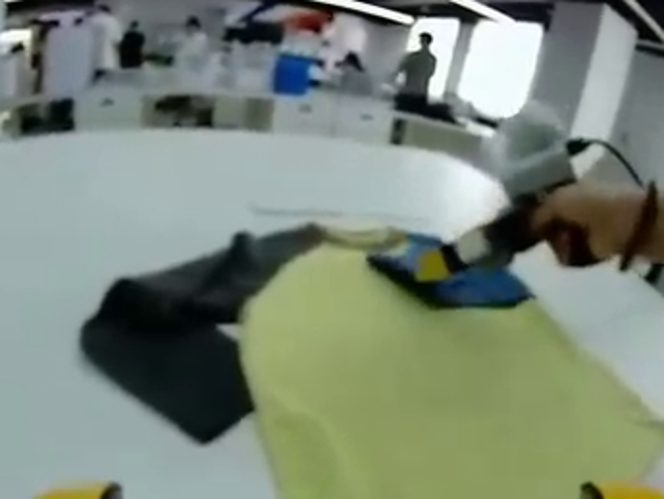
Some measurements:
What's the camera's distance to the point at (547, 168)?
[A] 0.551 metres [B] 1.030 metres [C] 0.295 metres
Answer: C
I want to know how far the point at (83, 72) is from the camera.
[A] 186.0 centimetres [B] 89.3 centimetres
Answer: A
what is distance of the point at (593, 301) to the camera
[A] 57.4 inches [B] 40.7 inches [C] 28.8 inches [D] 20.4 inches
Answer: D
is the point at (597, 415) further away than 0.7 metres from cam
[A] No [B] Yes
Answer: A
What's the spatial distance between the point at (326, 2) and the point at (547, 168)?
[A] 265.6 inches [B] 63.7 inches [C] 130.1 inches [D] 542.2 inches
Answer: A
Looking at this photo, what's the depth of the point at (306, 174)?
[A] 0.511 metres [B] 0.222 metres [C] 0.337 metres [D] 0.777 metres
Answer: D
